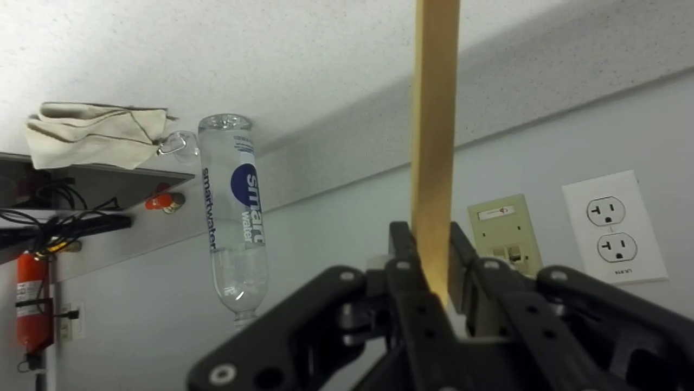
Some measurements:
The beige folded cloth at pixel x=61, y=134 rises 30 millimeters from the counter.
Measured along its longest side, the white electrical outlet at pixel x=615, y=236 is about 113 millimeters.
